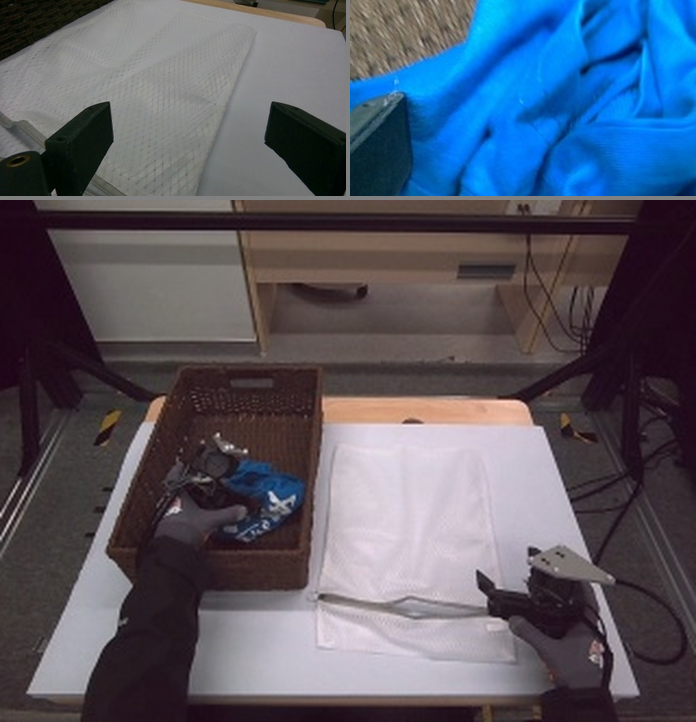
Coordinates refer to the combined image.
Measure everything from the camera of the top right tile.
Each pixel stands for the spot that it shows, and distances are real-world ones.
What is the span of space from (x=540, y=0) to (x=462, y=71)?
3.2cm

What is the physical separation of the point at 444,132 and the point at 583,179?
0.123ft

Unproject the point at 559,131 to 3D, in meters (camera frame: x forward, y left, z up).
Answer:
(0.083, -0.009, -0.008)

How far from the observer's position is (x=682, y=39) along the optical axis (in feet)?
0.279

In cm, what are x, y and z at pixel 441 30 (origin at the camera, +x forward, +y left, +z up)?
(18.1, 4.5, 3.8)

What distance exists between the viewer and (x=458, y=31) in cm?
18.0

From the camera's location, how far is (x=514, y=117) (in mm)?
82

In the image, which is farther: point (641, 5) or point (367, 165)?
point (641, 5)

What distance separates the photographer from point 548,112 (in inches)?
3.25

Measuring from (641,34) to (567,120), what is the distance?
0.031 m

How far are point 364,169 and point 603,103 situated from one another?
56 millimetres

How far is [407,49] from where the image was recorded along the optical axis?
181 millimetres

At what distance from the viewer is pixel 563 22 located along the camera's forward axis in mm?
88

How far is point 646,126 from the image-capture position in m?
0.071

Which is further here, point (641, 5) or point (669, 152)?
point (641, 5)

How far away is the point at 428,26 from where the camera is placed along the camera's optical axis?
18.3cm
